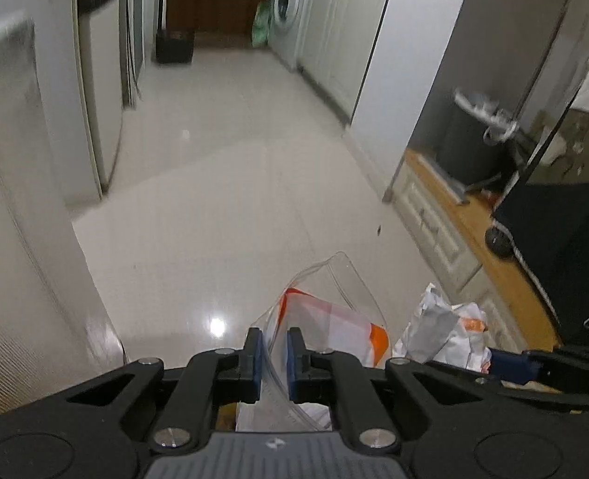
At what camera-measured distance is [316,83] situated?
1.937 m

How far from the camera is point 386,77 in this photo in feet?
4.064

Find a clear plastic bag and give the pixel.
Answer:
[322,311]

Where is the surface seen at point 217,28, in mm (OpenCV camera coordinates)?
(-615, -1770, 2481)

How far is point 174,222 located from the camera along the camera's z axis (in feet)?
3.497

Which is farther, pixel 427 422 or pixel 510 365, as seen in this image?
pixel 510 365

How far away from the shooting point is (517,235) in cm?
85.8

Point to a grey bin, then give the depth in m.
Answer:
[470, 143], 0.987 m

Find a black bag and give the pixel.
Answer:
(578, 241)

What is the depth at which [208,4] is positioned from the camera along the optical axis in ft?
7.523

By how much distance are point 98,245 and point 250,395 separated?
102.7 cm

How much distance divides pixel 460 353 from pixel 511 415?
0.408 ft

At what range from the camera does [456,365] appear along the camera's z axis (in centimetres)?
17.1

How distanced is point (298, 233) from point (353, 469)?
3.582ft

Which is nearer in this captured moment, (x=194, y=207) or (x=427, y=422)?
(x=427, y=422)

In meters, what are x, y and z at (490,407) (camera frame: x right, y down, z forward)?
(0.046, 0.038, 0.064)

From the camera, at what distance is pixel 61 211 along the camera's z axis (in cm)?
38.5

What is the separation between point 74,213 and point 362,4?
1.476m

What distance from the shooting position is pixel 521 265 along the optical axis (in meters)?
0.874

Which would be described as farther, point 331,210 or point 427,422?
point 331,210
